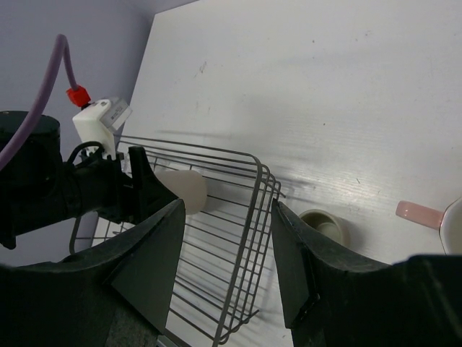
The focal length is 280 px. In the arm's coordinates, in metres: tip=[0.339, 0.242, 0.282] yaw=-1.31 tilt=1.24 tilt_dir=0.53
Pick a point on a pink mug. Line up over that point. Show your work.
Pink mug: at (446, 222)
Spot straight below the gripper: (362, 233)
Error right in the picture ~ 0.090 m
Error up in the picture ~ 0.000 m
Picture right, in the arm's axes = (cos(yaw), sin(yaw)) = (cos(-1.31), sin(-1.31)) = (0.258, -0.966)
Picture up, in the arm's axes = (-sin(yaw), cos(yaw)) = (0.966, 0.258)
Move = error right * picture right + error up * picture up = 0.090 * (0.258, -0.966) + 0.000 * (0.966, 0.258) = (0.023, -0.087) m
Goal = tip + move = (0.339, 0.242) + (0.023, -0.087) = (0.362, 0.155) m
Distance to move = sqrt(0.023**2 + (-0.087)**2) = 0.090 m
Lined up before moving (within 0.02 m)? 0.090 >= 0.02, so no
